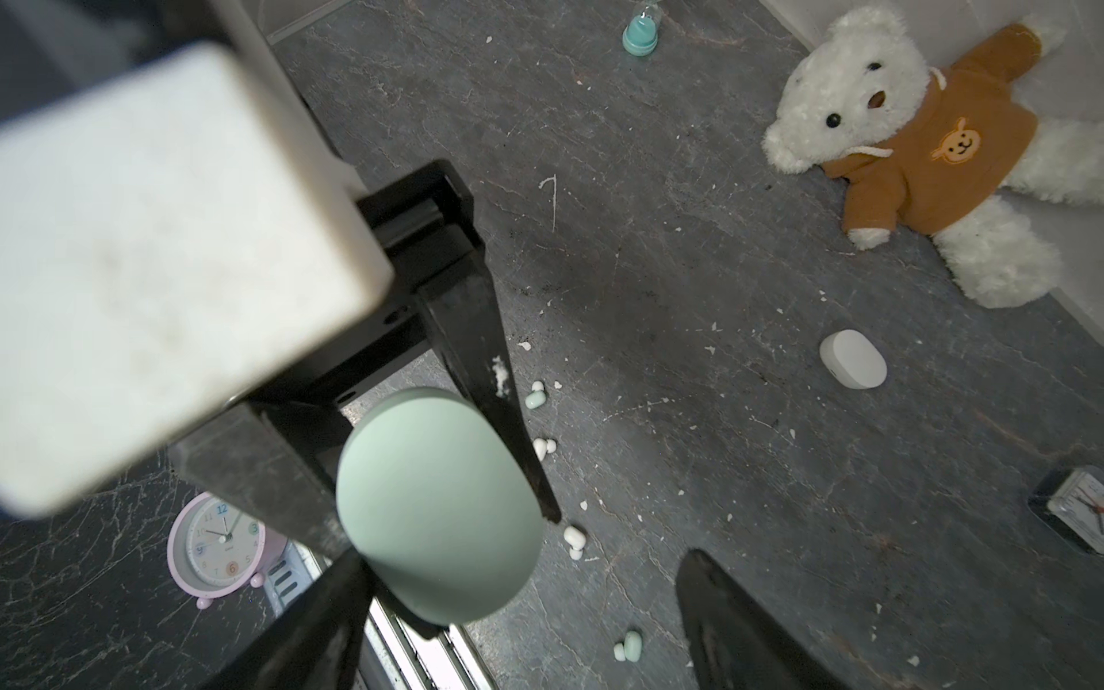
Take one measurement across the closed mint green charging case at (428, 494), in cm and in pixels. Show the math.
True size ≈ 5.8 cm
Endpoints: (367, 413), (510, 600)
Size in pixels = √((510 - 367)² + (600 - 413)²) = 235 px
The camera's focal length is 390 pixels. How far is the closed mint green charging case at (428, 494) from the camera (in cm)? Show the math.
Depth = focal length · true size / size in pixels = 390 · 5.8 / 235 = 9.6 cm
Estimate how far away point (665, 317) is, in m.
0.421
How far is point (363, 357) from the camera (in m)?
0.122
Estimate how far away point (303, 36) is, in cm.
49.7
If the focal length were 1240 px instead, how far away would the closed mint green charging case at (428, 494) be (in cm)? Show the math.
Depth = focal length · true size / size in pixels = 1240 · 5.8 / 235 = 30.6 cm
